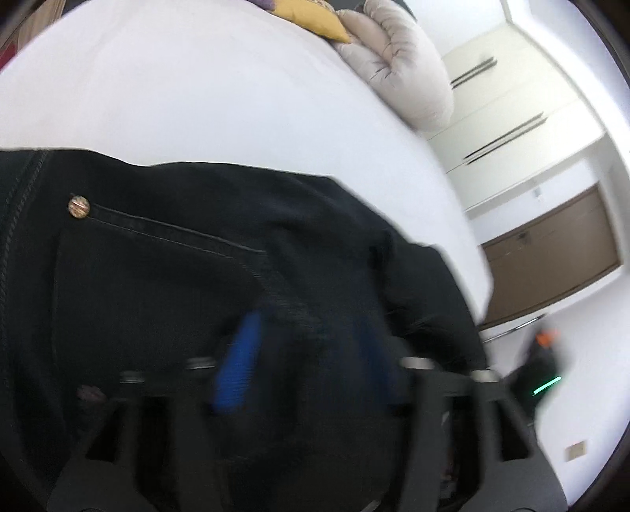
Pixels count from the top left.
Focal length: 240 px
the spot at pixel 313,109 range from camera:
35.4cm
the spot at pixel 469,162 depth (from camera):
216.3cm
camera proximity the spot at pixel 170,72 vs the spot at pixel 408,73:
the spot at pixel 170,72
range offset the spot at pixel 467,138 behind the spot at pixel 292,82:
170.0cm
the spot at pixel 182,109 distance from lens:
17.6cm
